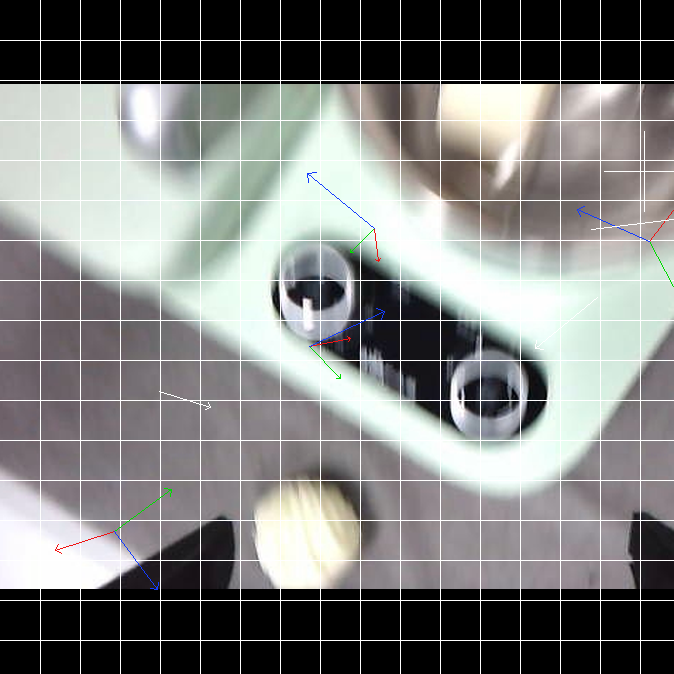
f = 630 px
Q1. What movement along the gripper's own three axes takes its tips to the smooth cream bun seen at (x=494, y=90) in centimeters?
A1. 2.0 cm to the right / 8.6 cm up / 13.1 cm forward.

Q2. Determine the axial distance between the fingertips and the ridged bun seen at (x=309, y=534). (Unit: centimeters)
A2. 16.9 cm.

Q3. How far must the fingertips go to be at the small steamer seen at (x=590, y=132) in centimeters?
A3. 17.6 cm.

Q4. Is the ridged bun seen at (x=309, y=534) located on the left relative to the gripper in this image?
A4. Yes.

